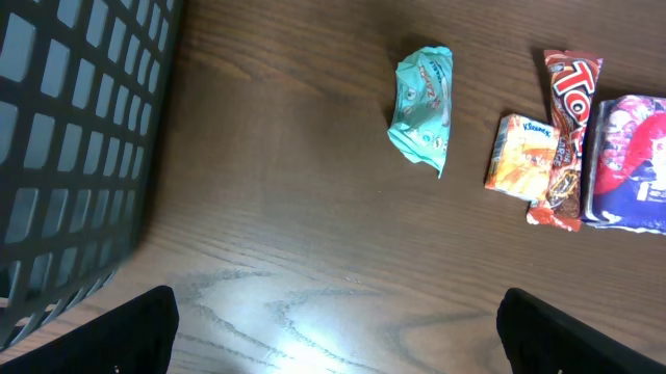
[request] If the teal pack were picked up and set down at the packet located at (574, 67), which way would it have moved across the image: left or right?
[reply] right
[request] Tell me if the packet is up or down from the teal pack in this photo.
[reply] up
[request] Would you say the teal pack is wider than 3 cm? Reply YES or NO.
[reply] YES
